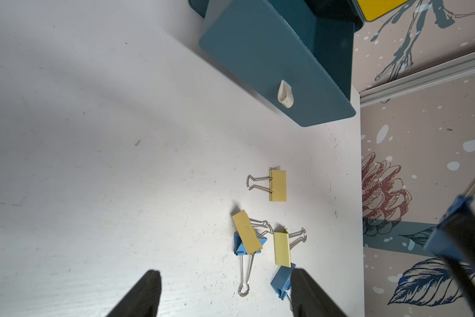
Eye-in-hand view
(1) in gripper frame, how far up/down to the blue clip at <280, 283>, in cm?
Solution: Move 20.4 cm down.
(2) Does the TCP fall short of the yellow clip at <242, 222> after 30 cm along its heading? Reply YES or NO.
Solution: NO
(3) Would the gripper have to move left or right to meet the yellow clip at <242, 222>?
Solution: I'm going with right.
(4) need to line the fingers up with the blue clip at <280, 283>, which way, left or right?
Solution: right
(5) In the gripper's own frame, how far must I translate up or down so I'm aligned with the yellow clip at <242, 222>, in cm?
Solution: Shift 9.2 cm down.
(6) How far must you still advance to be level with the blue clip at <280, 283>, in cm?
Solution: Approx. 13.2 cm.
